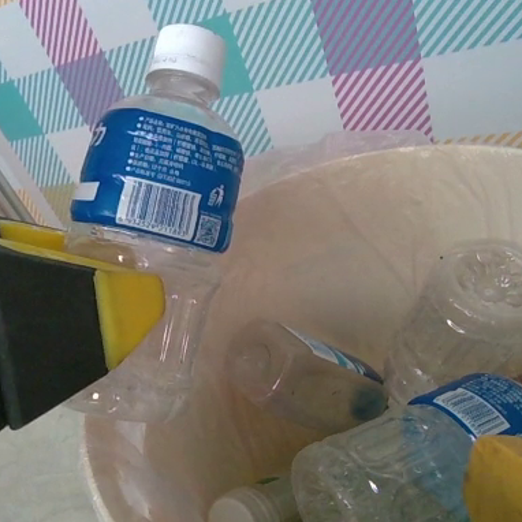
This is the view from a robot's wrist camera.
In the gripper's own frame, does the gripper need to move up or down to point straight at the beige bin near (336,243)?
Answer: down
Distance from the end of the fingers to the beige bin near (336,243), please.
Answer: 0.288m
